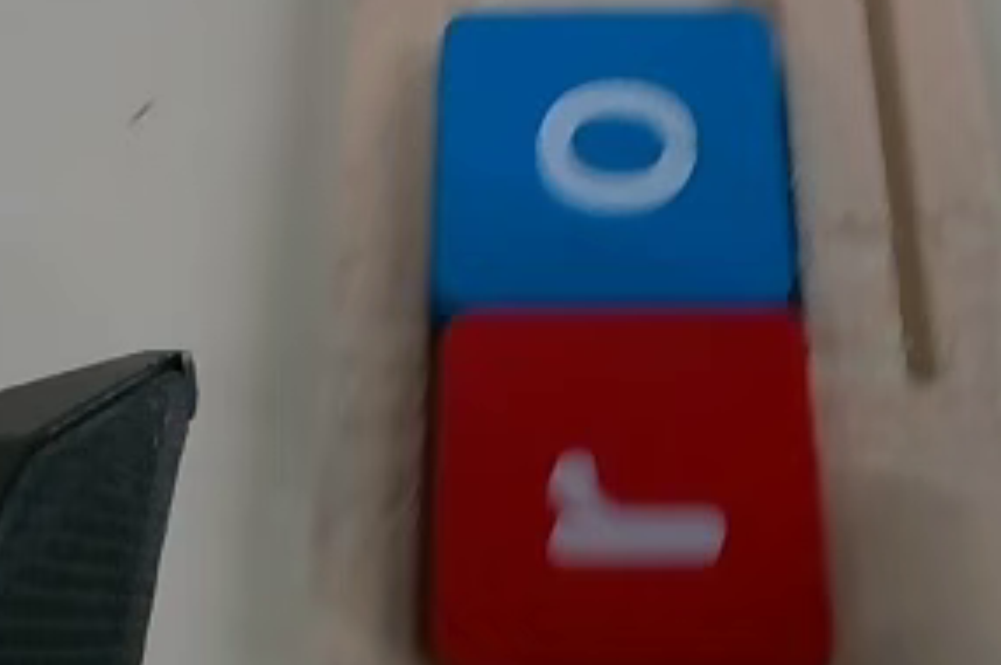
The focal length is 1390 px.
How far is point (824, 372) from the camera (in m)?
0.136
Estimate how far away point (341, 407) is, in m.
0.138
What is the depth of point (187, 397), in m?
0.101
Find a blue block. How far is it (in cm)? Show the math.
Position in the image: (614, 141)
Edges: (440, 164), (787, 159)
Apparent span = √((787 - 440)² + (164 - 159)²) = 347 px
Actual span ≈ 3.3 cm
Depth = focal length × actual span / apparent span = 1390 × 3.3 / 347 = 13.2 cm
